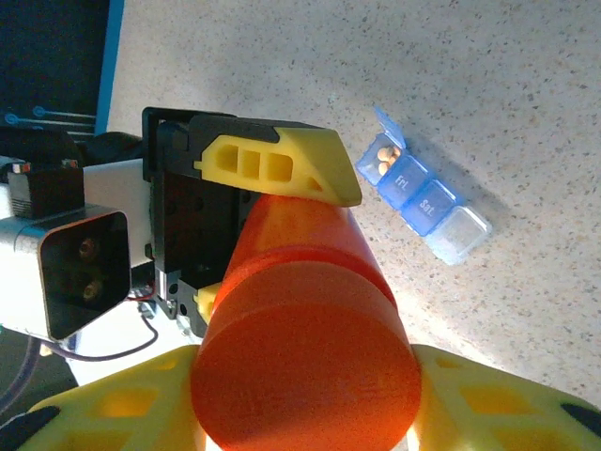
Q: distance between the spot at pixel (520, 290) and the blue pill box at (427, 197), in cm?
The distance is about 9.3 cm.
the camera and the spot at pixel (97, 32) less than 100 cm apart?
Yes
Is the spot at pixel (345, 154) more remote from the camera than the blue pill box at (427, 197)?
No
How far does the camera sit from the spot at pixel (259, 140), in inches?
Depth: 5.4 in.
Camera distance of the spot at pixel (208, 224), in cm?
18.9 cm from the camera.
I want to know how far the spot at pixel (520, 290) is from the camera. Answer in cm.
Its depth is about 26.2 cm.
